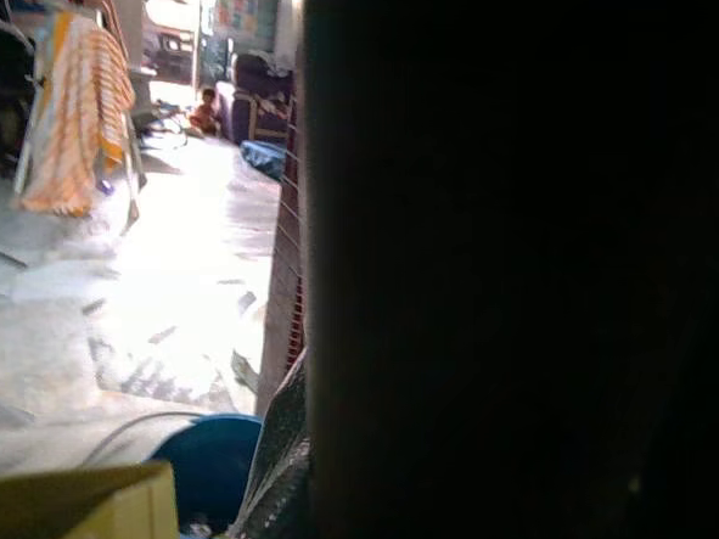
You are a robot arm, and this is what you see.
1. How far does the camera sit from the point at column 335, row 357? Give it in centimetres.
6.1 centimetres.
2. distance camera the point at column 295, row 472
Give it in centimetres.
6.6 centimetres.
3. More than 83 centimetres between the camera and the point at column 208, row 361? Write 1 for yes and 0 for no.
1
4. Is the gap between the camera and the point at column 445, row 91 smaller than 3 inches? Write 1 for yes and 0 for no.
1
